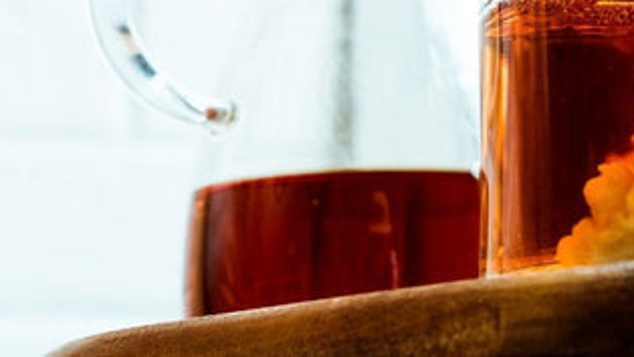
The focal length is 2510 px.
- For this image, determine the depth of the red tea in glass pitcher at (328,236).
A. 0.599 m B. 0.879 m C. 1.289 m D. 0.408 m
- A.
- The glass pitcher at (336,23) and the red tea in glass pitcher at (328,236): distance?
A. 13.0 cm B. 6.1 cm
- B.
